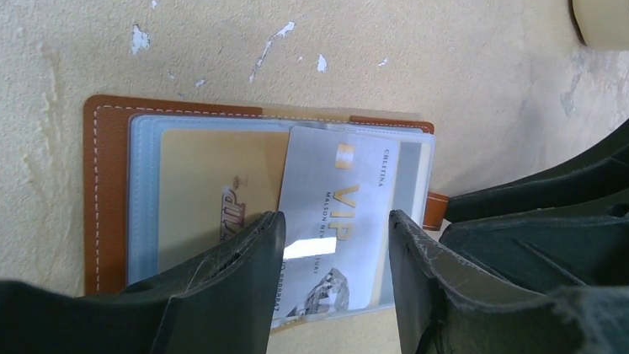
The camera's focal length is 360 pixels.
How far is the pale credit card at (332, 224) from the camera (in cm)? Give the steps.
True span ≈ 8.5 cm
Edges: (321, 313), (345, 132)
Span in pixels = √((345 − 321)² + (313 − 132)²) = 183 px
Depth = focal length × true span / span in pixels = 360 × 8.5 / 183 = 16.7 cm
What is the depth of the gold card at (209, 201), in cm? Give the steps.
True span ≈ 4.4 cm
Edges: (159, 200), (278, 203)
Span in pixels = √((278 − 159)² + (203 − 200)²) = 119 px
Depth = focal length × true span / span in pixels = 360 × 4.4 / 119 = 13.3 cm
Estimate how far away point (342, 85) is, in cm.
16.9
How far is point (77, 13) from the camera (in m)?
0.105
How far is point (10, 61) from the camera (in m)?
0.098
